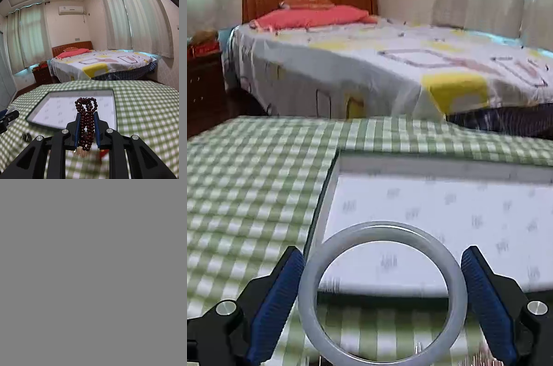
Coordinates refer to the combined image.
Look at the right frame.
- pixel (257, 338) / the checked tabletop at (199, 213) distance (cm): 30.5
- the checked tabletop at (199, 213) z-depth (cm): 30.8
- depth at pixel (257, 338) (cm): 6.4
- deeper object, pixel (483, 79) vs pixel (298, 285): pixel (483, 79)
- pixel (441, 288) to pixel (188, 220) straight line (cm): 29.8
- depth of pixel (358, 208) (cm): 32.6
